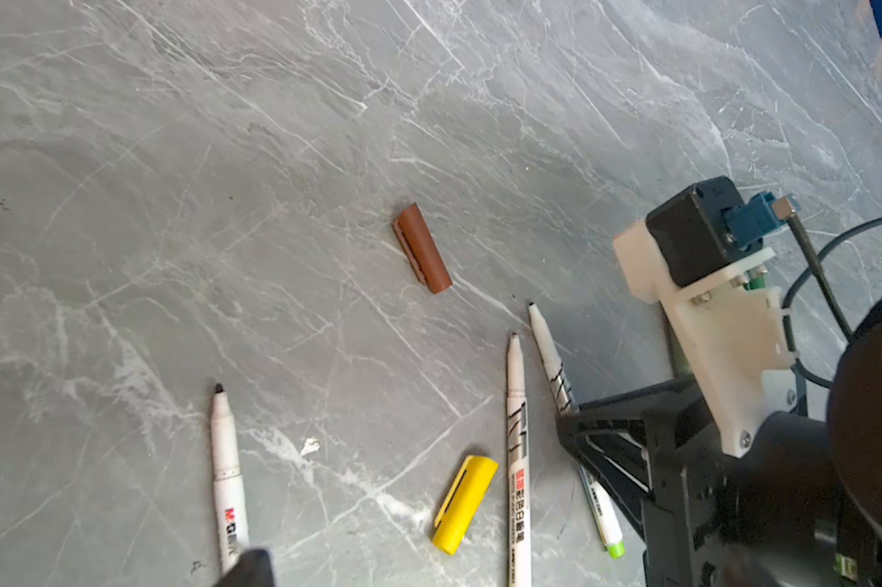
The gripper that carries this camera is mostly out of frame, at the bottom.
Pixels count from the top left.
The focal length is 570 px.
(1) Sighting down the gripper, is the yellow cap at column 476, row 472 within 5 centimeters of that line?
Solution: No.
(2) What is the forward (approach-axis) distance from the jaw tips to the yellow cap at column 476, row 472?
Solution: About 131 millimeters.
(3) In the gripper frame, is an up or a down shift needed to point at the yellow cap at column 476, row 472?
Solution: Down.
